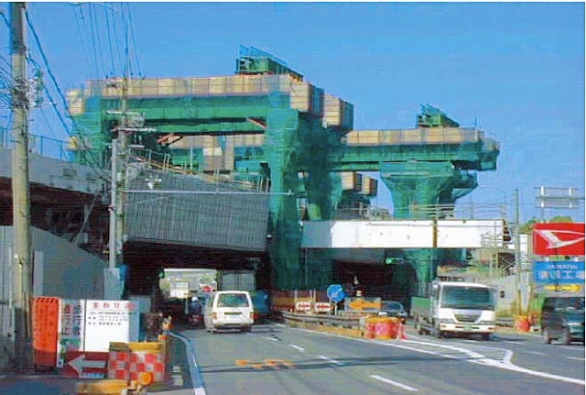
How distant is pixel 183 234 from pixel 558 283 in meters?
24.6

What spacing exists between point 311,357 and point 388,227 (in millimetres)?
45243

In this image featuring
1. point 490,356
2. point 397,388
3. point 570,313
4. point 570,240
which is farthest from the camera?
point 570,240

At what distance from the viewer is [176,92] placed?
72.2 meters

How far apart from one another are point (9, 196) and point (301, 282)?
1225 inches

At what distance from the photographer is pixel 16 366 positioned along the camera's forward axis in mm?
22891

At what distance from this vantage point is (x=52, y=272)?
4272 centimetres

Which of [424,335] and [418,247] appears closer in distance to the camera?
[424,335]

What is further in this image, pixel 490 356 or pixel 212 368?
pixel 490 356

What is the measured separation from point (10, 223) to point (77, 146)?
5.41 metres

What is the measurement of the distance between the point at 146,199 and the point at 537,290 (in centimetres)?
2560

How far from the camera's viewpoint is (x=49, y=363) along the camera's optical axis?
2277 centimetres

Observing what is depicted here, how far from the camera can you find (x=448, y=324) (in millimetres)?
44781

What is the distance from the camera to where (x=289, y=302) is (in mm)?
71125

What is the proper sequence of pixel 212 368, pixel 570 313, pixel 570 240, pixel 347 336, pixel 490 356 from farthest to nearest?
pixel 570 240, pixel 347 336, pixel 570 313, pixel 490 356, pixel 212 368

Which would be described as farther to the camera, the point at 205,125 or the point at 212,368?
the point at 205,125

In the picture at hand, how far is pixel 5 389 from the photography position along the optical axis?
1962cm

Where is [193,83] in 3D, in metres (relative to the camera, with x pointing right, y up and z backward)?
(-6.85, 7.83, -72.12)

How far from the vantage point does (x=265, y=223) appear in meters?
74.2

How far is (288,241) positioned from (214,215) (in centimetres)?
639

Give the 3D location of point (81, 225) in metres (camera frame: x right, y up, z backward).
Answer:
(-13.20, -1.77, -65.12)

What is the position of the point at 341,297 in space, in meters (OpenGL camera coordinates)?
(3.29, -6.70, -70.25)

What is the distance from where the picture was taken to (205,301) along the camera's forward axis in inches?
2354
